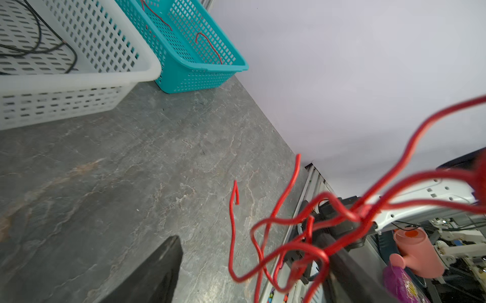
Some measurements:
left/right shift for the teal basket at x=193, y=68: left by 0.09 metres
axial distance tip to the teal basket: 0.27 metres
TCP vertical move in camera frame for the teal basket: up
